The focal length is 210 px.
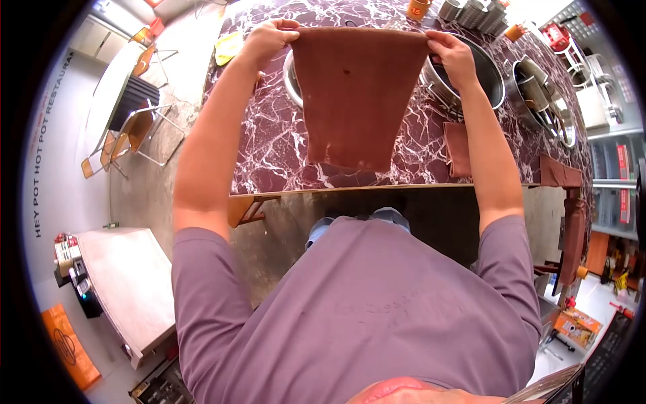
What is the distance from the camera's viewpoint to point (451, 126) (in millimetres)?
610

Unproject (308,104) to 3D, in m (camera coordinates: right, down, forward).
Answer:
(-0.077, -0.252, 0.468)

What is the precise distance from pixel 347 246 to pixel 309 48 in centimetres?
38.4

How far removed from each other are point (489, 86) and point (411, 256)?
78.2cm

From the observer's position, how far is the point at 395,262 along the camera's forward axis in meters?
0.324

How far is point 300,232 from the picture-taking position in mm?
1448

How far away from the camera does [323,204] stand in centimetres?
143.7

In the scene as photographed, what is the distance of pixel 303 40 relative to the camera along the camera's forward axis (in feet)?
0.952

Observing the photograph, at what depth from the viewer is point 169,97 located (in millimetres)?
1395

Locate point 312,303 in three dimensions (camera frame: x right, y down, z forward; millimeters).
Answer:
(-34, 125, 241)

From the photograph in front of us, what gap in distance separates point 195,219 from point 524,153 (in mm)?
1126

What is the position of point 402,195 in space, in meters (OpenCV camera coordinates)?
(0.435, -0.069, 1.393)

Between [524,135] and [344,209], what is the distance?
1.183 meters

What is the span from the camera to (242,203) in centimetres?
97.3

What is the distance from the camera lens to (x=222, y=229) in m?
0.251

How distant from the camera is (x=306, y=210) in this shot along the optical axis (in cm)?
143.6

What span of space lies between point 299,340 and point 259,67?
14.99 inches
